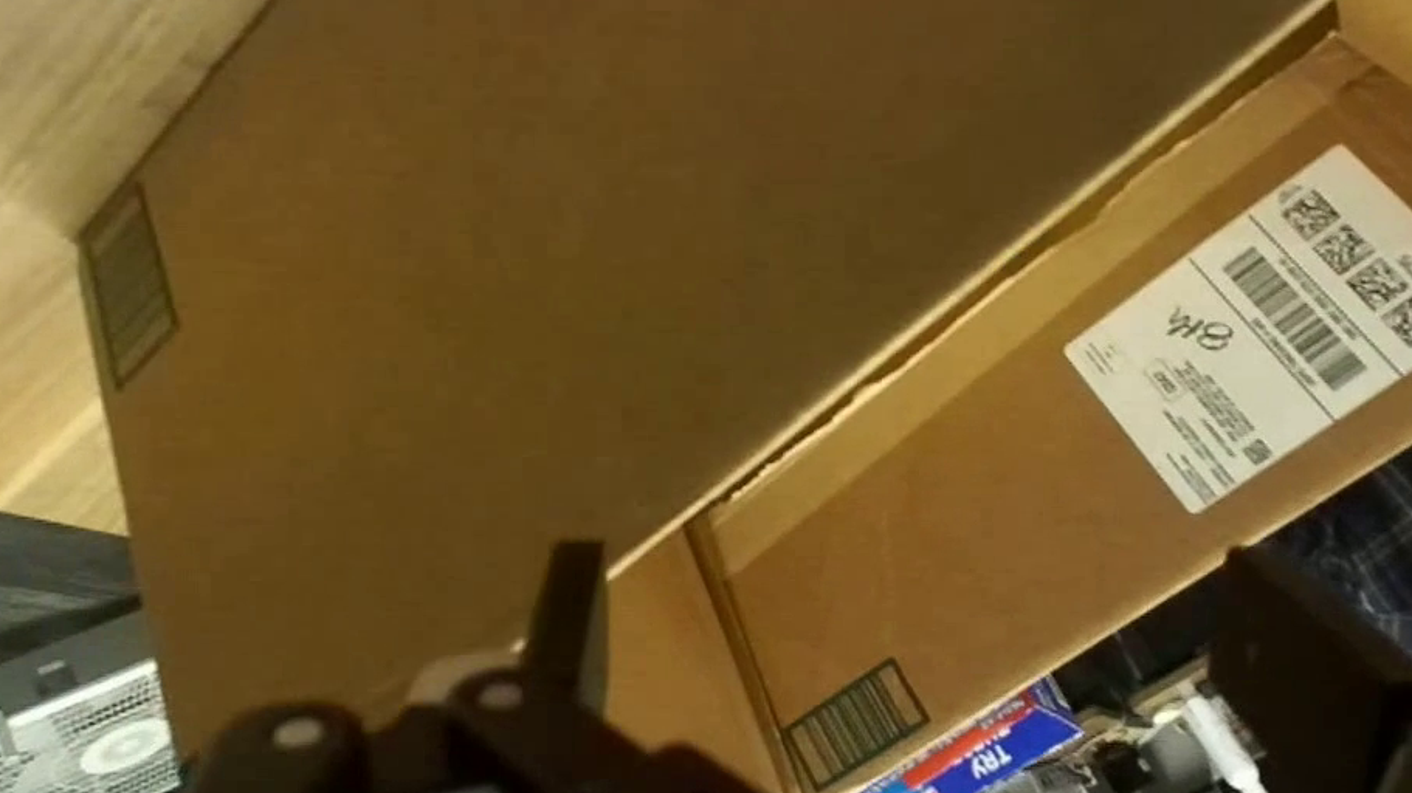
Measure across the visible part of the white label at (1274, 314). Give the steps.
Physical size ≈ 9.9 cm
Opposite edges: (1216, 234), (1348, 414)
Size in pixels = √((1348 − 1216)² + (414 − 234)²) = 223 px
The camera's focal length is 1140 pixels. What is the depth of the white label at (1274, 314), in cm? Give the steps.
Distance from the camera = focal length × physical size ÷ size in pixels = 1140 × 9.9 ÷ 223 = 50.6 cm
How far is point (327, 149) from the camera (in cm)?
36.5
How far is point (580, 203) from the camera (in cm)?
29.4
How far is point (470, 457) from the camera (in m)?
0.296
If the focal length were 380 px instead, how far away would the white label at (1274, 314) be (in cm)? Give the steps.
Distance from the camera = focal length × physical size ÷ size in pixels = 380 × 9.9 ÷ 223 = 16.9 cm
